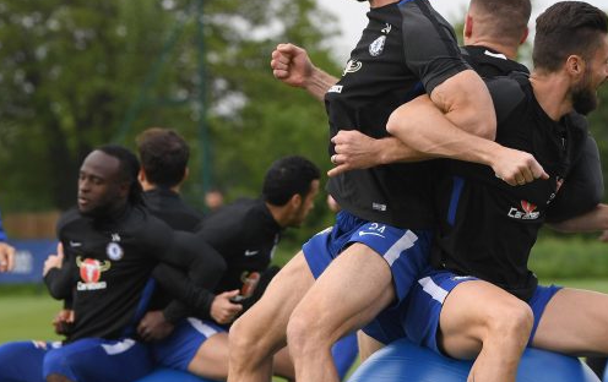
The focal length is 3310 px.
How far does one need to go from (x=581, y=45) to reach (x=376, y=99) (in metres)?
0.82

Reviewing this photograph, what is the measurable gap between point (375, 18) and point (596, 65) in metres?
0.87

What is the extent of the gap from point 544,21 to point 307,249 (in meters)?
1.28

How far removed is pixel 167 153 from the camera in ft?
59.6

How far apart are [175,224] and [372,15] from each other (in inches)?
238

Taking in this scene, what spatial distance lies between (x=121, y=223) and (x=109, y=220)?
68 mm

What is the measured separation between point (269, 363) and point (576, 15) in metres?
1.79

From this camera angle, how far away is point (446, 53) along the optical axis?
38.4ft

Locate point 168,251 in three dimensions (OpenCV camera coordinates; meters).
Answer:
(-0.70, 0.31, 17.02)

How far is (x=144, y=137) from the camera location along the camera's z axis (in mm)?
18434

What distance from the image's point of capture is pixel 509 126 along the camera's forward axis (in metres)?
12.2

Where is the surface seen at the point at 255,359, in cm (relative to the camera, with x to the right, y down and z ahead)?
(-18, 64, 1255)

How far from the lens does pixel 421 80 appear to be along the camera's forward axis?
11.9 meters

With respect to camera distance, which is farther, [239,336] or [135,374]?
[135,374]

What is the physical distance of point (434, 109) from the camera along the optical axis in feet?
38.1

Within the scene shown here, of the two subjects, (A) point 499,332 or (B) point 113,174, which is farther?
(B) point 113,174

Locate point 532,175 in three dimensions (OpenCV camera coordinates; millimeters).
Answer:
(772, -52, 11150)

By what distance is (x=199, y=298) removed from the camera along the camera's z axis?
1684cm

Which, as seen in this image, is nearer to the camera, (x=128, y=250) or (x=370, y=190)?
(x=370, y=190)

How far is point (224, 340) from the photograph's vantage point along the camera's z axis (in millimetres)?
17008

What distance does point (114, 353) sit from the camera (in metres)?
16.9
